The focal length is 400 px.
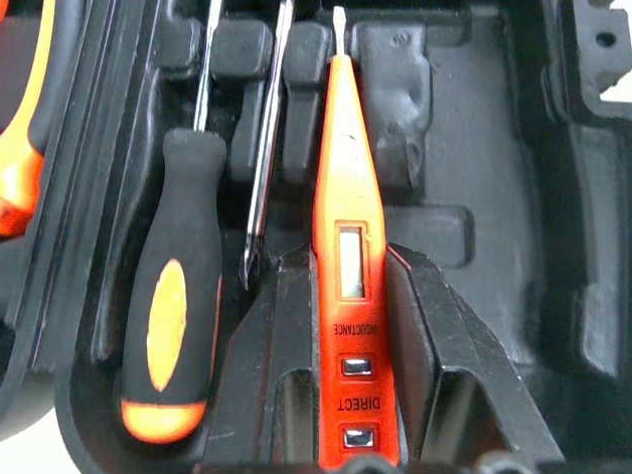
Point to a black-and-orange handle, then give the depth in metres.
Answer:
(175, 336), 0.093 metres

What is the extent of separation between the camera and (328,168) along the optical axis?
0.310 ft

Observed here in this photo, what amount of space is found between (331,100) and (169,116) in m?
0.049

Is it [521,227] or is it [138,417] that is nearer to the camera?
[138,417]

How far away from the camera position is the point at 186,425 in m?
0.091

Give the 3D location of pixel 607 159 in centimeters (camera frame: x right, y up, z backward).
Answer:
(8.1, 2.2, -10.8)

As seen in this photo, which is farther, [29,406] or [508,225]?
[508,225]

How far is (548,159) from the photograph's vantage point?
117mm

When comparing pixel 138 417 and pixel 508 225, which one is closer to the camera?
pixel 138 417

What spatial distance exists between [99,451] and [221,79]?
0.330ft

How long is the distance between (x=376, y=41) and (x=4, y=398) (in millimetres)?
128

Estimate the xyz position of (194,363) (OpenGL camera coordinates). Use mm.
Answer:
(-29, -30, -93)

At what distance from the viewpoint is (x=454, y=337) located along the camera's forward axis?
6.3 cm

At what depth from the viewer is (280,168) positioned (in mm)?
109

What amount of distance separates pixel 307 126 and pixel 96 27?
65 mm

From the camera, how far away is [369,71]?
0.106 metres

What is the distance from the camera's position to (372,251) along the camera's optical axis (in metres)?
0.087

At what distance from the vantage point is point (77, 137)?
0.099m

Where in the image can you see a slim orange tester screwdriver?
[348, 266]
